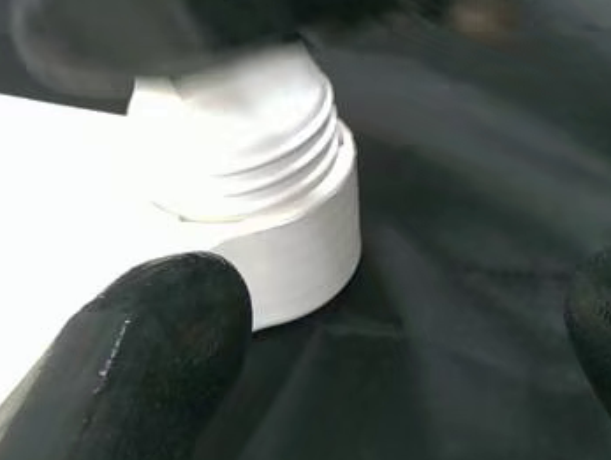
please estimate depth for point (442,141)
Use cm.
24.7 centimeters

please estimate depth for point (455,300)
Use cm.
19.8 centimeters

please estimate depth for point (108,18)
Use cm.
12.6 centimeters

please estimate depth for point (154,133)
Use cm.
15.7 centimeters

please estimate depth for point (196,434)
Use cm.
8.5 centimeters

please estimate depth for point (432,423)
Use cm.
17.1 centimeters

